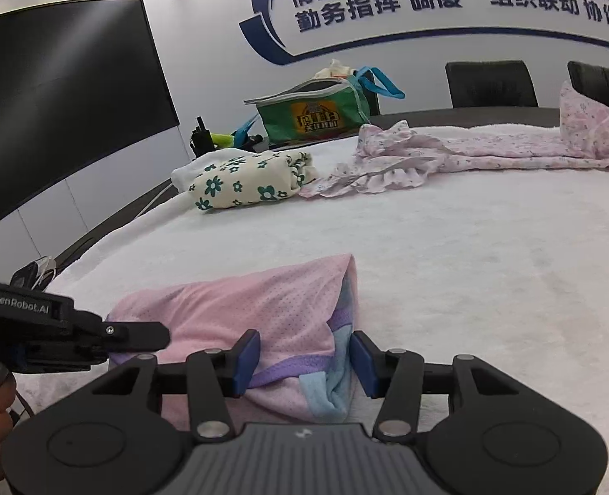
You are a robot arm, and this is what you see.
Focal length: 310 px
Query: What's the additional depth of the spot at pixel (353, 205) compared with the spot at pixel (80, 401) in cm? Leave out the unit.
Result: 28.1
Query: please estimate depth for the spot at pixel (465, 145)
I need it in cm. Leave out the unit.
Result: 41.3
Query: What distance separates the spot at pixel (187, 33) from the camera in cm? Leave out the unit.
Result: 240.4
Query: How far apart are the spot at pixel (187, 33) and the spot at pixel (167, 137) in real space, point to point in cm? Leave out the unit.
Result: 120.6
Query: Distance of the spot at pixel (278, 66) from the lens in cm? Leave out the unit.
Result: 242.1
